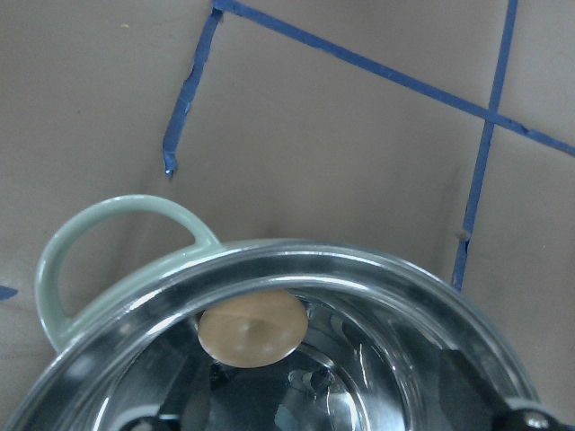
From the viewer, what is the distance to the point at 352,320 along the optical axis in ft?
0.781

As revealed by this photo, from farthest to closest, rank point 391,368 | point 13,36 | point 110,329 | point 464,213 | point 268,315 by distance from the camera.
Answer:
point 464,213, point 13,36, point 391,368, point 268,315, point 110,329

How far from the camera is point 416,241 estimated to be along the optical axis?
326 millimetres

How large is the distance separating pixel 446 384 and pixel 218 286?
0.097m

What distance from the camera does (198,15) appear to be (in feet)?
0.986

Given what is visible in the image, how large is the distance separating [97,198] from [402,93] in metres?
0.243

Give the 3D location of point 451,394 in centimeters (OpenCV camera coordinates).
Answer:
(5.7, 6.4, 14.8)

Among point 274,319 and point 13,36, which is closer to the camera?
point 274,319

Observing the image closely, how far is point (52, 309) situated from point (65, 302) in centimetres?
11.9

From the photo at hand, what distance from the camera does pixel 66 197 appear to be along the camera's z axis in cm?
26.6

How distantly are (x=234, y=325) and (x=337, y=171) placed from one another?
149mm

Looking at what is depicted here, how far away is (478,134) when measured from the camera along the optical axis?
352mm

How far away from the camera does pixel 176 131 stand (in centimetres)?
28.8

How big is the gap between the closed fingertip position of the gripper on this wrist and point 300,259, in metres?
0.042

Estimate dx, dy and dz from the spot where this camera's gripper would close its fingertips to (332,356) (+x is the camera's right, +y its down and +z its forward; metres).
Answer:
(0.014, 0.029, 0.097)

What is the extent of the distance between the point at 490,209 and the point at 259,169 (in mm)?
196

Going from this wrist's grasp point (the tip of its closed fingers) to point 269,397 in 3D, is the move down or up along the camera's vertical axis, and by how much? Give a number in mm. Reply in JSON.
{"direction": "down", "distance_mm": 52}

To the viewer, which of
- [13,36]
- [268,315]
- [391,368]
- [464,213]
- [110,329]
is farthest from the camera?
[464,213]

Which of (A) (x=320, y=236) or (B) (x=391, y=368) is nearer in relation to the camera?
(B) (x=391, y=368)

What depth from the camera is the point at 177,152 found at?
0.287 metres

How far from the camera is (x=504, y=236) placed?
0.347 m

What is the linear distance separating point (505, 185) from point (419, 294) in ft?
0.731

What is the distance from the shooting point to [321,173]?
1.024 feet

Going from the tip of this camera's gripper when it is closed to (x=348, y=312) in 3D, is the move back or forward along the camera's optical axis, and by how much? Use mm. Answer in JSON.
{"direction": "forward", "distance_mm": 75}

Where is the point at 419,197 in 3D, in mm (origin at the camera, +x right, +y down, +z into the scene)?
(102, -13, 331)

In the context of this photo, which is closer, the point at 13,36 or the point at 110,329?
the point at 110,329

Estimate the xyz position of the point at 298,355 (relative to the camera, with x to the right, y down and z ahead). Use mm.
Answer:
(4, 87, 257)
